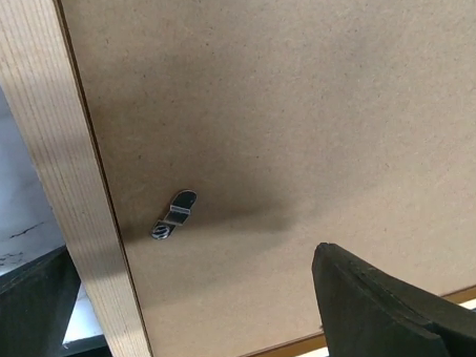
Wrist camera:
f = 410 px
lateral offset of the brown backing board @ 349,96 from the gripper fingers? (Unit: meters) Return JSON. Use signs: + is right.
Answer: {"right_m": 0.048}
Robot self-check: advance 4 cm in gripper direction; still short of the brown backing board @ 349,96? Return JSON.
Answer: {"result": false}
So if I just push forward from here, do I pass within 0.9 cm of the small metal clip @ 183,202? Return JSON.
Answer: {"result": false}
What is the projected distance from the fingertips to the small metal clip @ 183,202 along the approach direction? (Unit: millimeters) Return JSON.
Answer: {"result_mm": 6}
